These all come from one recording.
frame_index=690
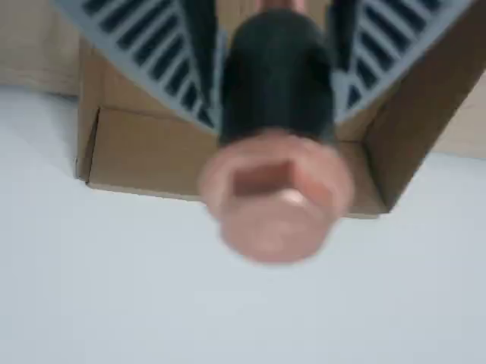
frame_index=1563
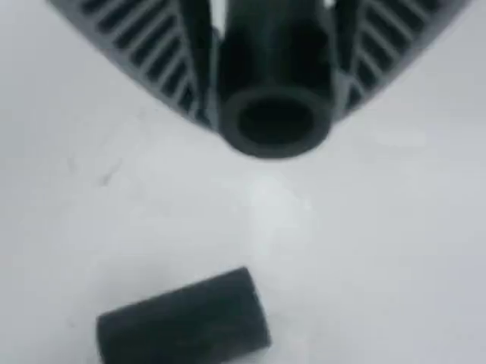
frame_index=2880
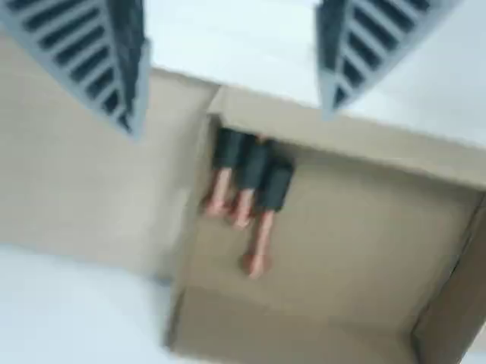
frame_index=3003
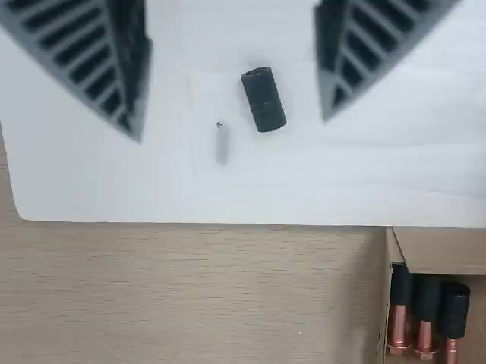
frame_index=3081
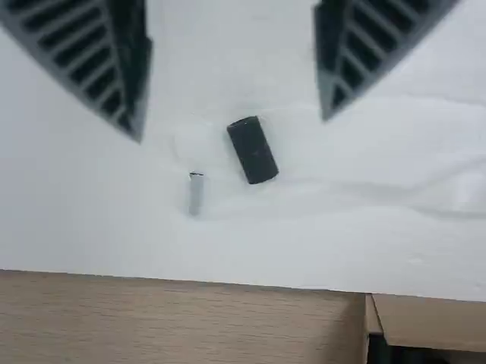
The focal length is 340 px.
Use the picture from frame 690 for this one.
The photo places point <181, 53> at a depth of 8cm.
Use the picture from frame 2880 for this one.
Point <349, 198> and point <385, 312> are 13cm apart.
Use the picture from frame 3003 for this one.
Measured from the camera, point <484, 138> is 19cm away.
